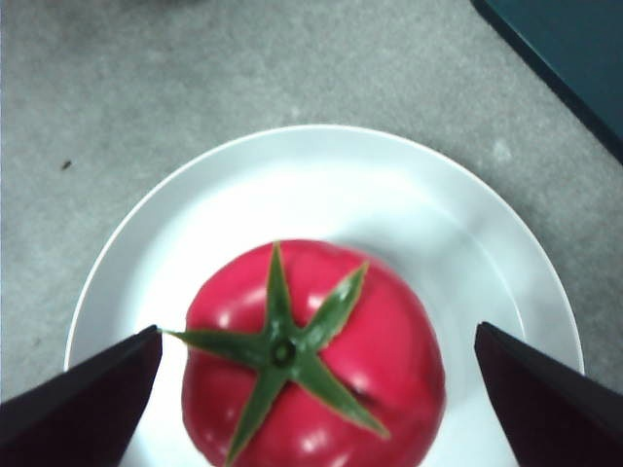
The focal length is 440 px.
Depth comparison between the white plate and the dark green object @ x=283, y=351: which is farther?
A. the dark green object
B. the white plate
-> B
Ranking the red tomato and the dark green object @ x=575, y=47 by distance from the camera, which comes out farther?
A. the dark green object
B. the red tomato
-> A
